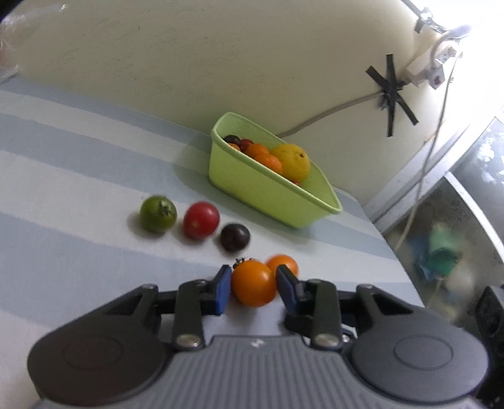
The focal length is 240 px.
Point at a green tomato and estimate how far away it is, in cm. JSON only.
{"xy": [157, 214], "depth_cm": 15.1}
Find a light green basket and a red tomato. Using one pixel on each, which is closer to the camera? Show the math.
Light green basket: pixel (261, 189), depth ≈ 23.9 cm
Red tomato: pixel (201, 220), depth ≈ 17.0 cm
Compare the depths: 17.0 < 23.9
Answer: red tomato
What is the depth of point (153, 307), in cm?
8.3
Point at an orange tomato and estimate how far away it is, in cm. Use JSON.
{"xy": [253, 284], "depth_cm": 14.4}
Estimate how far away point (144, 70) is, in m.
0.250
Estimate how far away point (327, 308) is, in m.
0.080
